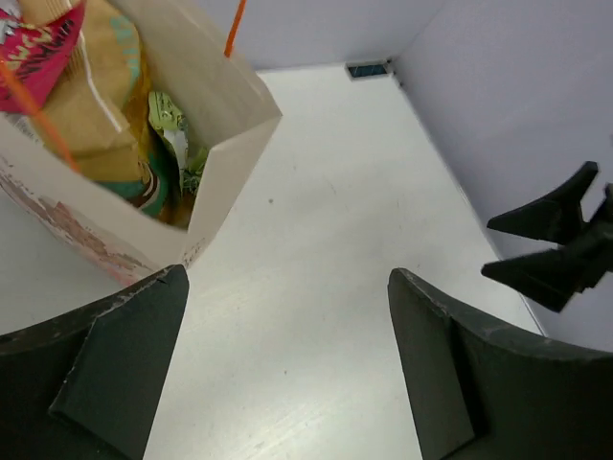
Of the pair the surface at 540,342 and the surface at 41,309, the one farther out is the surface at 41,309.
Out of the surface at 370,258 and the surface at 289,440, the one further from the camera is the surface at 370,258.
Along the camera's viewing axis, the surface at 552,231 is 42.5 cm out.
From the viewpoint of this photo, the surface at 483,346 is 7.3 cm away.
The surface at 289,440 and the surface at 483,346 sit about 43.1 cm from each other.
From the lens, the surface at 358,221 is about 59.4 cm away.
